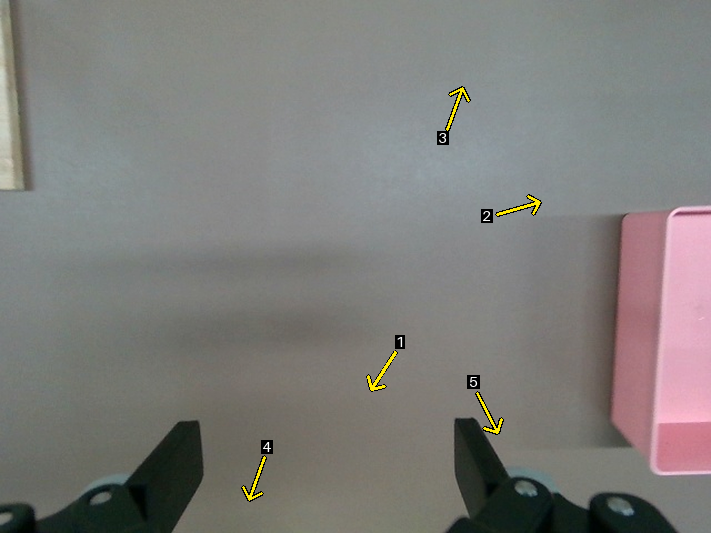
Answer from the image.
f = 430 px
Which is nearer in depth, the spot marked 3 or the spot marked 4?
The spot marked 3.
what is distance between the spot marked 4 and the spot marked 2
59.5 centimetres.
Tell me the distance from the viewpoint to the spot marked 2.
56.9 centimetres.
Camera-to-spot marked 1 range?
60.9 centimetres.
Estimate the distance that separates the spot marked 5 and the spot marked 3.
47.8 centimetres.
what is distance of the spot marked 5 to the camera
61.7 centimetres.
